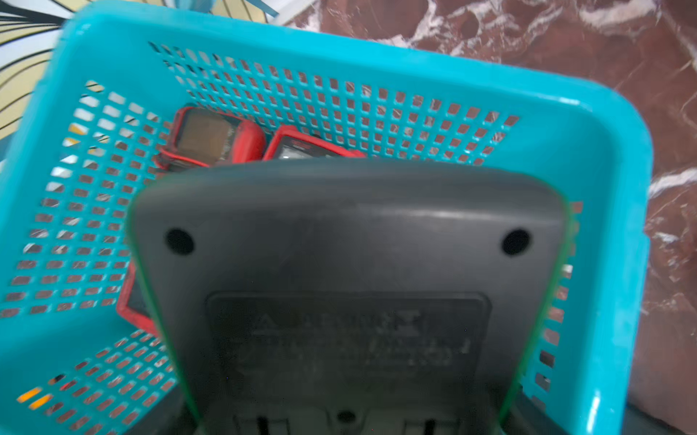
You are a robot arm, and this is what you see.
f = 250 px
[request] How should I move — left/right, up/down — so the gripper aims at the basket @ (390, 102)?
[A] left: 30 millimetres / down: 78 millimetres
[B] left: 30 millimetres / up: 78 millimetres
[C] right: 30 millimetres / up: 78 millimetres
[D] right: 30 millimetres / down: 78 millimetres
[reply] C
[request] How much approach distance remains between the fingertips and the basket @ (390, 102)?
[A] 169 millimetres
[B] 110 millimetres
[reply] B
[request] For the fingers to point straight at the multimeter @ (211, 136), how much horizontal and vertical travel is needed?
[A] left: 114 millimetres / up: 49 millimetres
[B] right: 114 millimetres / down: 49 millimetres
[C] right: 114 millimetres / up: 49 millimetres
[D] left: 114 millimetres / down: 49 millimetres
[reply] A
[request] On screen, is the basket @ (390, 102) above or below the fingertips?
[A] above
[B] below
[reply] A
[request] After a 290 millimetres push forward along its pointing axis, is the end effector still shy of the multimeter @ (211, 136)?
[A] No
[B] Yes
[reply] A
